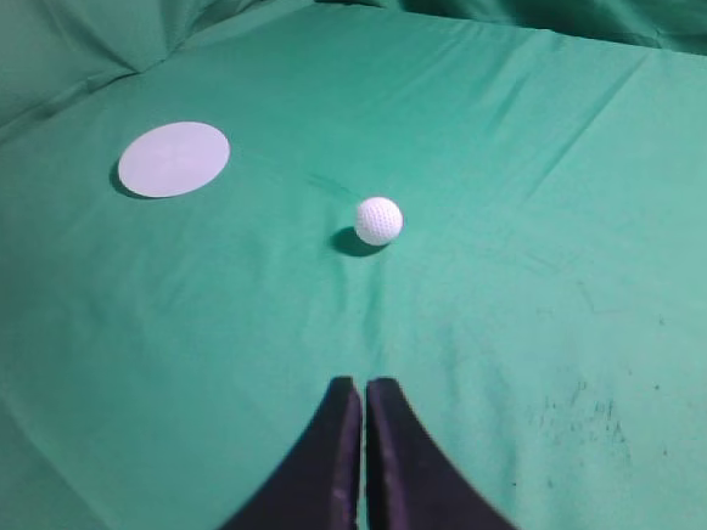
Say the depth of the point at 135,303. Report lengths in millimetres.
around 519 millimetres
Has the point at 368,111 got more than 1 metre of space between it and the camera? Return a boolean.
false
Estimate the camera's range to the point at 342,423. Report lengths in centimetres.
around 9.5 centimetres
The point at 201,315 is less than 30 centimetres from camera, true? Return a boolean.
false
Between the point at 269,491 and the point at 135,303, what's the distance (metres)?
around 0.475 metres
